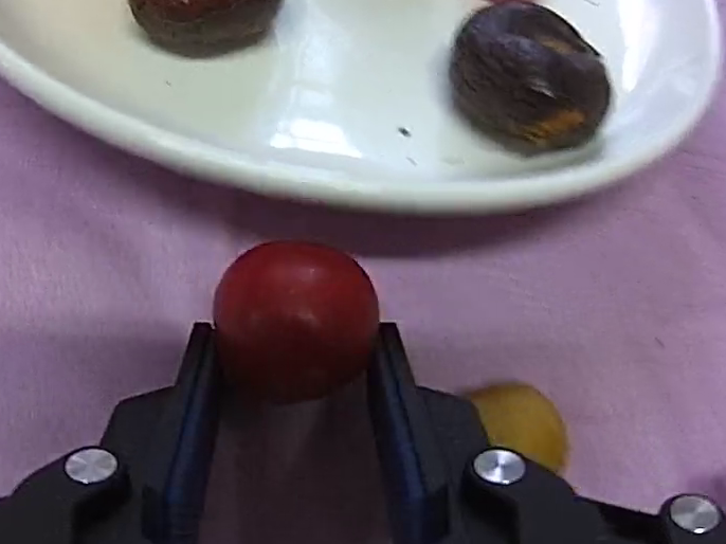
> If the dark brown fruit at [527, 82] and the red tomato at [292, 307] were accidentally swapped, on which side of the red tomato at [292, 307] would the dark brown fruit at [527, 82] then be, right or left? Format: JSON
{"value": "left"}
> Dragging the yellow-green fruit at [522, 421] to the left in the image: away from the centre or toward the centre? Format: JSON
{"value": "toward the centre"}
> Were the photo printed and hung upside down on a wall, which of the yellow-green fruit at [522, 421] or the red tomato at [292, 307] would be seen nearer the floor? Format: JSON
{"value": "the red tomato"}
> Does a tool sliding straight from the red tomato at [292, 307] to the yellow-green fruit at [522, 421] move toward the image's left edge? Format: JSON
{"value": "no"}
